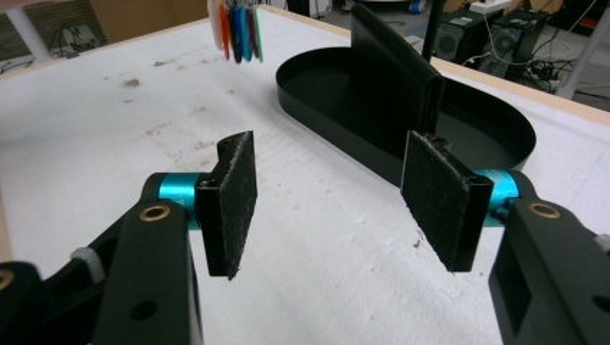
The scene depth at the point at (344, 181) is 28.2 centimeters.
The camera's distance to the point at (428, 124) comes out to 25.2 centimeters.
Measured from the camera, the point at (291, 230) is 24.5 centimeters away.
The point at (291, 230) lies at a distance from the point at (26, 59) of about 225.0 centimeters.
